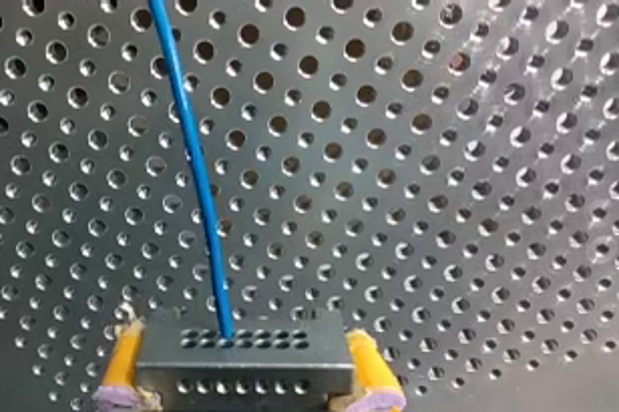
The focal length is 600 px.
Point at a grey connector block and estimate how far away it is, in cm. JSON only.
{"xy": [242, 348], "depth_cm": 12.3}
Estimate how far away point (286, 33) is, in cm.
25.3
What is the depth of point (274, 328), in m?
0.131
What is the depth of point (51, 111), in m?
0.272
